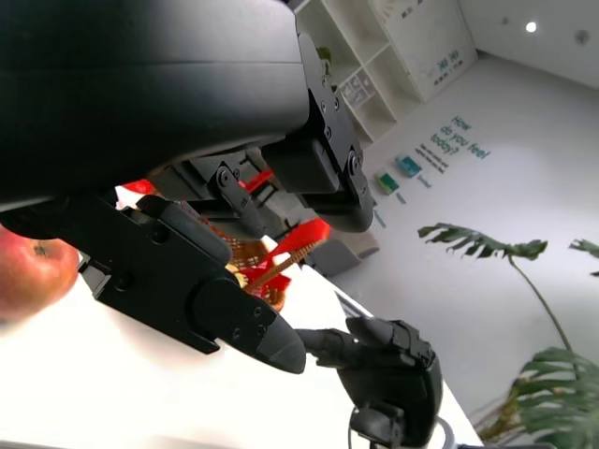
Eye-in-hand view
1. 20 feet: is the spot at x=394, y=239 farther than that from the camera? Reply YES or NO.
NO.
2. What's the z-distance of the spot at x=409, y=77 from the camera?
13 feet.
3. What is the depth value of the spot at x=541, y=270?
8 feet.
4. Determine the distance from the spot at x=394, y=239 to the spot at x=541, y=270.
4 feet.
5. in the picture how much farther away the spot at x=391, y=70 is than the spot at x=581, y=205
4 feet.
